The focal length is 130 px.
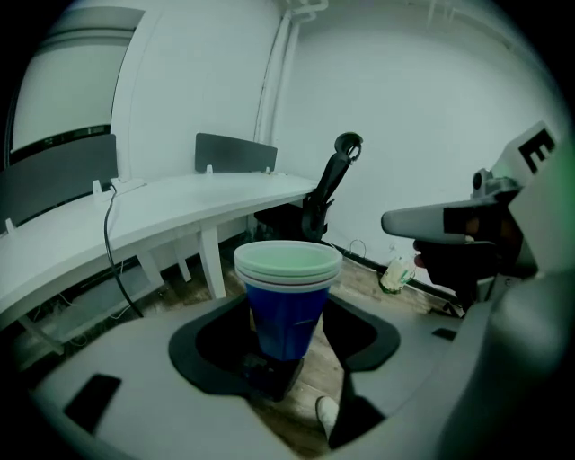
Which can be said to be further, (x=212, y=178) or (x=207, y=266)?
(x=212, y=178)

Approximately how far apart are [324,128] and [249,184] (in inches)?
43.39

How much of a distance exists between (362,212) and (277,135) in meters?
1.156

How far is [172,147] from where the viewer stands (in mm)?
574

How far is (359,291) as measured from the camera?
110.0cm

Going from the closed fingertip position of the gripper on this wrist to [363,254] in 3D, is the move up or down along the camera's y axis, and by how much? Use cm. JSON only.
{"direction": "down", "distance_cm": 21.9}

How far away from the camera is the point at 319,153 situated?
4.151ft

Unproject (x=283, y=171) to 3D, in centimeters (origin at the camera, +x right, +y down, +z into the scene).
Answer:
(-6.2, -69.8, 152.0)

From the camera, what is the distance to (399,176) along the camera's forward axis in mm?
1001

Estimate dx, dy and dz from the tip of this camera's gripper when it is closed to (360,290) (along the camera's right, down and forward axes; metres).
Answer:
(0.653, 0.499, 1.003)

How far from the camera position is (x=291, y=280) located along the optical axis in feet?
0.206

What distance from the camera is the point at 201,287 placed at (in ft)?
2.830

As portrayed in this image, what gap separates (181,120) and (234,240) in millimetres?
1124

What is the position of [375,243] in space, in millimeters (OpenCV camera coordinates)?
(935, 142, 1317)

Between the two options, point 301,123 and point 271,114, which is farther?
point 301,123

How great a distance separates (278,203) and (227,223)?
80.0 cm

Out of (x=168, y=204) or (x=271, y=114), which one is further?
(x=271, y=114)

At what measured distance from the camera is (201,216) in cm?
29.3

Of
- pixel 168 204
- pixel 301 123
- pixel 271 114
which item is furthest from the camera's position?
pixel 301 123

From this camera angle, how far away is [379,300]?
1.023 metres

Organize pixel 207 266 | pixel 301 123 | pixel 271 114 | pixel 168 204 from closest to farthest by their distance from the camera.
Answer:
1. pixel 168 204
2. pixel 207 266
3. pixel 271 114
4. pixel 301 123

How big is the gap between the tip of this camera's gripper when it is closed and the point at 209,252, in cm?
38.0

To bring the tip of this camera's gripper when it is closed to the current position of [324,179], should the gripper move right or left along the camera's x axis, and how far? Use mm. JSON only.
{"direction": "right", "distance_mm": 199}

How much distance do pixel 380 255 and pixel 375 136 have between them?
121.3cm

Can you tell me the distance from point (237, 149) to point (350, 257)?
1.550m

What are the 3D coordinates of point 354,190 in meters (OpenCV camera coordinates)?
(0.651, -0.396, 1.251)

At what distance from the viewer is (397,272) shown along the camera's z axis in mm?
1032
